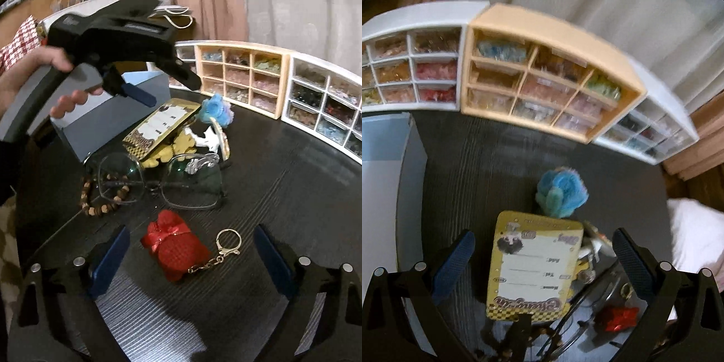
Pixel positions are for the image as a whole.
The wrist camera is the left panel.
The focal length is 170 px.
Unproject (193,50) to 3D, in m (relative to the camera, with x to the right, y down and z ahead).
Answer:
(0.021, -0.268, 0.277)

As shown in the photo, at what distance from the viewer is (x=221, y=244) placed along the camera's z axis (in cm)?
13.3

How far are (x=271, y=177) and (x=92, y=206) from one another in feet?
0.673

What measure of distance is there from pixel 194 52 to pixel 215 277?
377 millimetres

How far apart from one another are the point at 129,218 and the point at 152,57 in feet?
0.512

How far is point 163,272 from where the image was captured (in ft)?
0.412

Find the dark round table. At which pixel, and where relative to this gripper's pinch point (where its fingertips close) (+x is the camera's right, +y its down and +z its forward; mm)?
(303, 195), offset (118, -21, 17)

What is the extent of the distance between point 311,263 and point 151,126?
21.3 centimetres

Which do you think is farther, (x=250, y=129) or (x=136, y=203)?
(x=250, y=129)

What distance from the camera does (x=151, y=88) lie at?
265mm

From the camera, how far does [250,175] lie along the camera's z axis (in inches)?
6.87

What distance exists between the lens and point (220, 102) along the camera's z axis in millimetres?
200

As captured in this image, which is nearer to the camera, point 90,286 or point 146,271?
point 90,286

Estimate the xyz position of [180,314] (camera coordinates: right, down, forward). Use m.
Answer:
(-0.002, 0.100, 0.100)

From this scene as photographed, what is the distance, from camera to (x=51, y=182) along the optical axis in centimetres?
23.0

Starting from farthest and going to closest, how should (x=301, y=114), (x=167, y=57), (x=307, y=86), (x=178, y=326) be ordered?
(x=301, y=114)
(x=307, y=86)
(x=167, y=57)
(x=178, y=326)

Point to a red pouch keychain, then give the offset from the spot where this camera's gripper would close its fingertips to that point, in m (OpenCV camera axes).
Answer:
[176, 250], offset (-0.013, 0.012, -0.019)

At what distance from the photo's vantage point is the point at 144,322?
0.320 feet

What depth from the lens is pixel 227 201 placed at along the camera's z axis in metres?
0.159

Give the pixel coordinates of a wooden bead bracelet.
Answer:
(101, 209)
